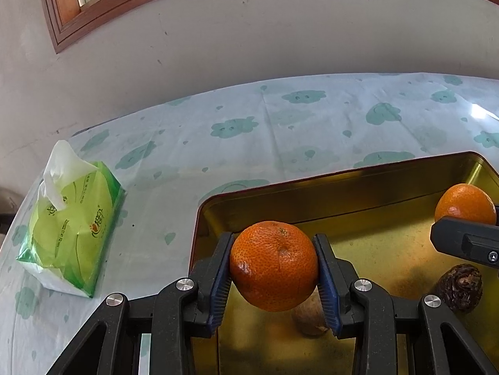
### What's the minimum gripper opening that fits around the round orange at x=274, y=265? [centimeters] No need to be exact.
4

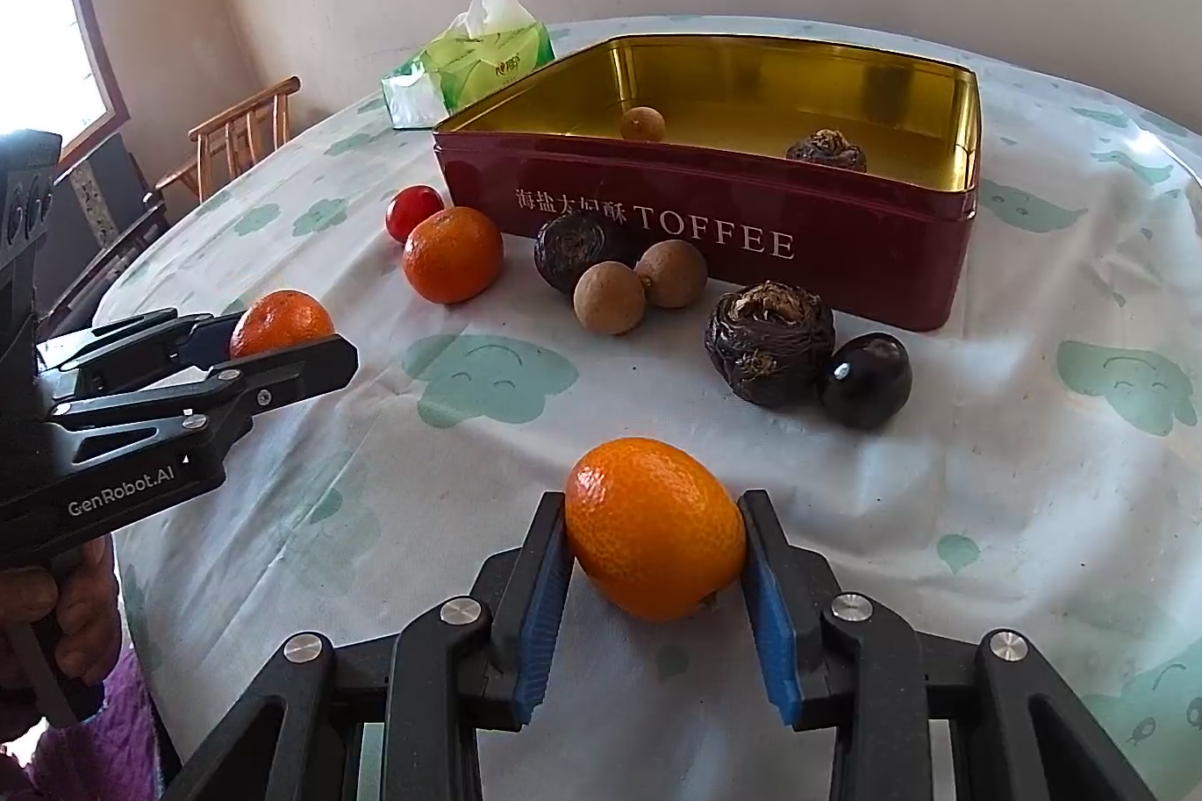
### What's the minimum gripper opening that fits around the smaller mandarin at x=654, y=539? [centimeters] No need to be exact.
3

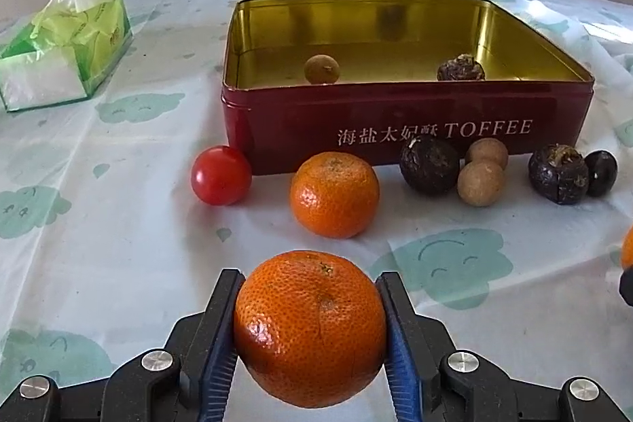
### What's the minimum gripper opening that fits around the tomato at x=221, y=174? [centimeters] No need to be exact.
3

